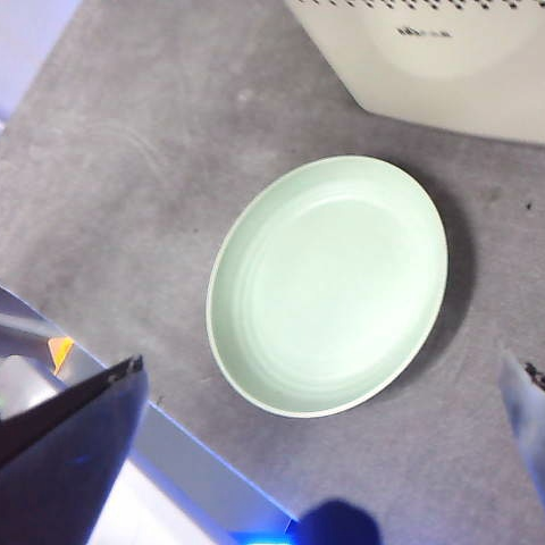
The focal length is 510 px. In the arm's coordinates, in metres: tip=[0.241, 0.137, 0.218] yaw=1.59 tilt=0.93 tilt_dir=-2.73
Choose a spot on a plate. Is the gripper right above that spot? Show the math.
Plate: pixel (330, 285)
Where the gripper would land: (484, 458)
Error right in the picture ≈ -0.095 m
Error up in the picture ≈ 0.125 m
Picture right, in the arm's axes = (cos(yaw), sin(yaw)) = (cos(1.59), sin(1.59)) = (-0.019, 1.000)
Picture up, in the arm's axes = (-sin(yaw), cos(yaw)) = (-1.000, -0.019)
Move = error right × picture right + error up × picture up = -0.095 × (-0.019, 1.000) + 0.125 × (-1.000, -0.019) = (-0.123, -0.097) m
Target = tip + move = (0.241, 0.137) + (-0.123, -0.097) = (0.118, 0.040) m
Distance to move = √((-0.123)² + (-0.097)²) = 0.157 m
Lined up (within 0.02 m)? 0.157 ≥ 0.02, so no
